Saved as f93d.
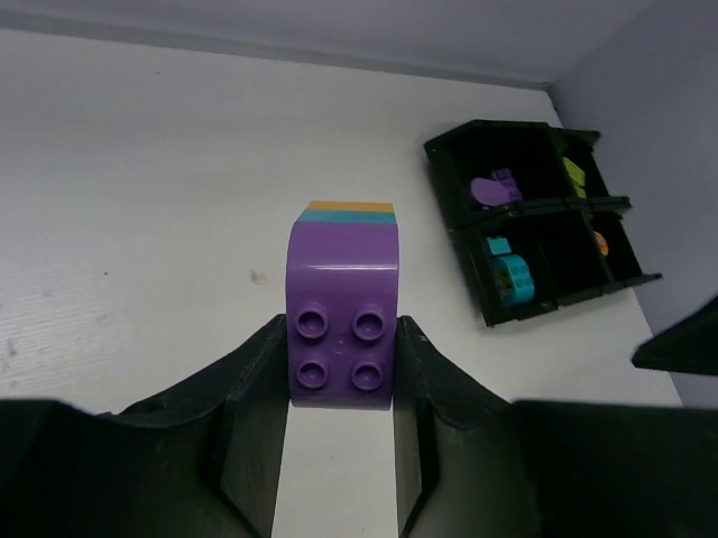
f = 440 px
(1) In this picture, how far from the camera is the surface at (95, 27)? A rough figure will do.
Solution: Approx. 42 cm.
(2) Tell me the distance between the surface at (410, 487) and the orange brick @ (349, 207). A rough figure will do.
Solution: Approx. 9 cm.
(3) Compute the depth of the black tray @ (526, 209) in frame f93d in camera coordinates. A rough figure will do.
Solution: Approx. 51 cm.
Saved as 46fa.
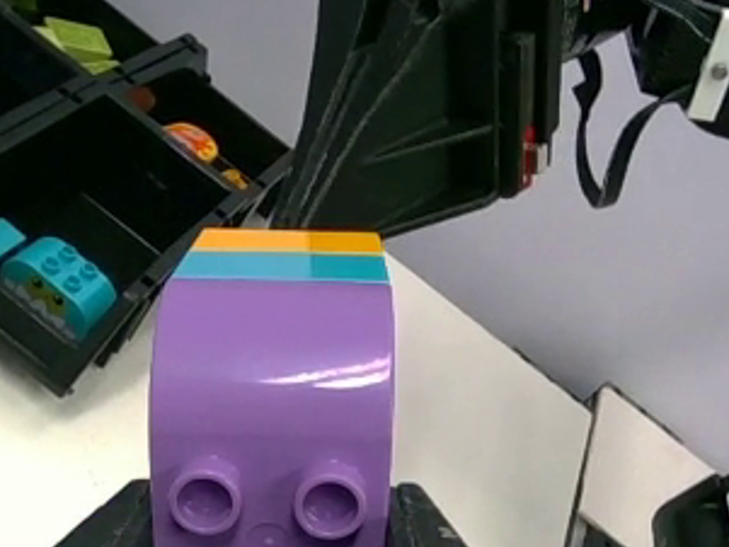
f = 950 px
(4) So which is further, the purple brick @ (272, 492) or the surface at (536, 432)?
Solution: The surface at (536, 432).
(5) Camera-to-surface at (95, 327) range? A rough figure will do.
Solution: Approx. 49 cm.
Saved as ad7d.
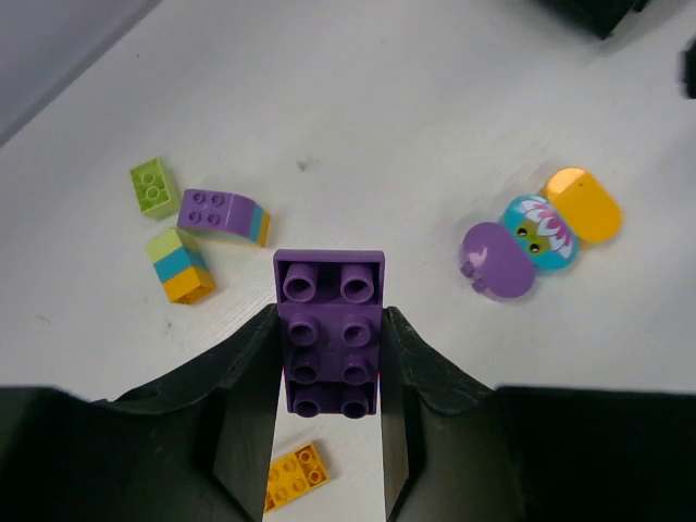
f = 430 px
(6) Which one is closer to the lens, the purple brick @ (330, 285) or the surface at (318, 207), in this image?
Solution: The purple brick @ (330, 285).
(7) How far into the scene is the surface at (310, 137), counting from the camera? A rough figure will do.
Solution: Approx. 40 cm.
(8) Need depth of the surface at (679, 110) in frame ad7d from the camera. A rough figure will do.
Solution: Approx. 35 cm.
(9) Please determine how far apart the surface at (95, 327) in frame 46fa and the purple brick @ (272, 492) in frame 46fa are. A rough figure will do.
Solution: Approx. 39 cm.
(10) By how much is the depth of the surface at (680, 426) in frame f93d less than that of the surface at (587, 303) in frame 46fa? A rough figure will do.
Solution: 82 cm.
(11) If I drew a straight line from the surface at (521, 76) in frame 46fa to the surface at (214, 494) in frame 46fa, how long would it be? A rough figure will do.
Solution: Approx. 21 cm.
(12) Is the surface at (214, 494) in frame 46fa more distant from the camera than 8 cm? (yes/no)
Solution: Yes.
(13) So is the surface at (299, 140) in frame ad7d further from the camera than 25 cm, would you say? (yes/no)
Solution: Yes.
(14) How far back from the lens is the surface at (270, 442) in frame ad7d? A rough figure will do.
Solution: Approx. 12 cm.
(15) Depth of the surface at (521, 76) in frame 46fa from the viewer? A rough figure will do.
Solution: Approx. 30 cm.
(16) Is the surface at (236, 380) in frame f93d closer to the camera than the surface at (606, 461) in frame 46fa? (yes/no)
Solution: Yes.
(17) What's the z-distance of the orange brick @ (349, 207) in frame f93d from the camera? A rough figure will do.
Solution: Approx. 14 cm.
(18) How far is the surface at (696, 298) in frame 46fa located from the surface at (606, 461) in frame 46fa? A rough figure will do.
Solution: Approx. 16 cm.
